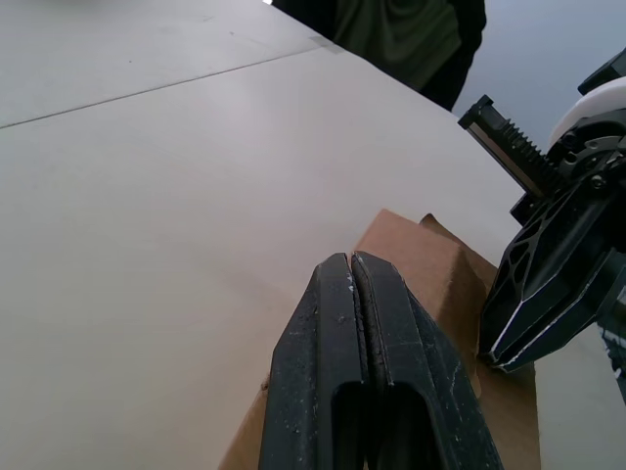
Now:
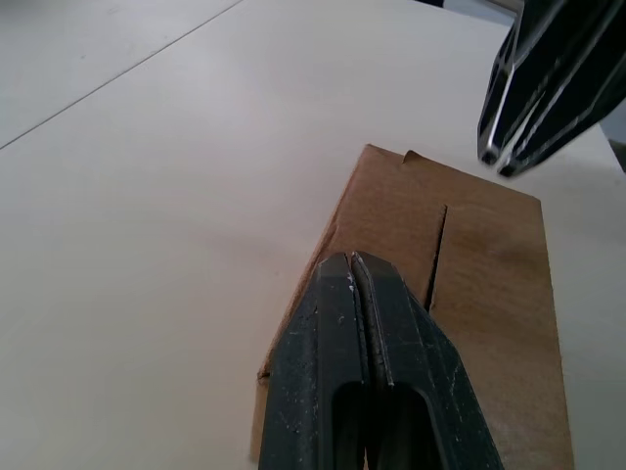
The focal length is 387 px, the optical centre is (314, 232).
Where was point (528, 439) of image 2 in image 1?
out of view
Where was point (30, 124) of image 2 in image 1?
[64, 106]
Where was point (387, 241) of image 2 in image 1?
hidden
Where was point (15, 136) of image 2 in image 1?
[46, 113]
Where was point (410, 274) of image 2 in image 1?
hidden
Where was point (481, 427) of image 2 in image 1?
on the gripper
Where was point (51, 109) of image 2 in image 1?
[88, 98]
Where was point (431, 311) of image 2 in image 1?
hidden
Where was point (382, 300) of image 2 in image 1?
on the gripper
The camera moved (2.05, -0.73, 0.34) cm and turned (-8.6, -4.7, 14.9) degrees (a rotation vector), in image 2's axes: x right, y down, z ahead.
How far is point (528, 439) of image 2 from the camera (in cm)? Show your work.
Same point in image 1: out of view, so can't triangulate
Depth by eye: about 8.3 cm
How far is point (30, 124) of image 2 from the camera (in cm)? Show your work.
Same point in image 1: (64, 106)
Lens distortion: small
Without the rotation = (64, 106) rotated by (8.6, 4.7, -14.9) degrees = (65, 113)
Disparity in x = 65 - 30 = 35 px
Pixels from centre = 65 - 314 = -249 px
Depth = (focal length * move right - pixels from centre * move ahead) / disparity = (387 * 2.05 - (-249) * 0.34) / 35 = (793.35 - (-84.66)) / 35 = 878.01 / 35 = 25.1 cm
